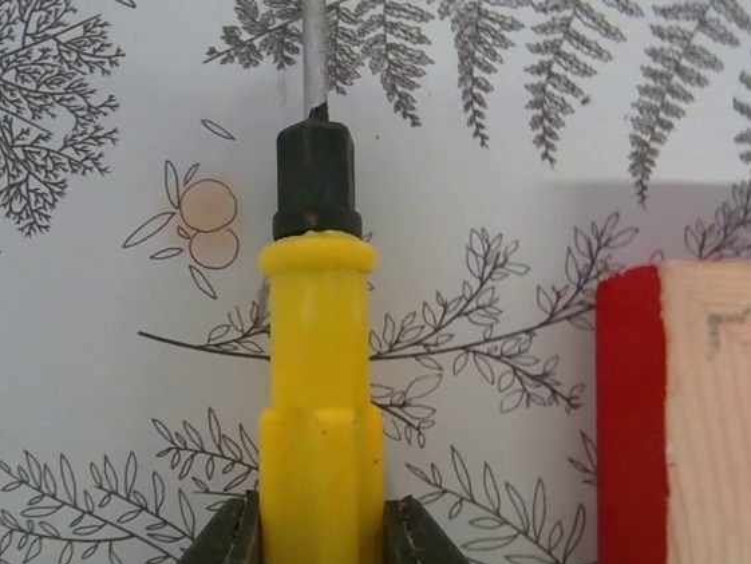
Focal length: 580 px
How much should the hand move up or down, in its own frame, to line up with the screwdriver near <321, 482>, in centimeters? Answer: 1.4 up
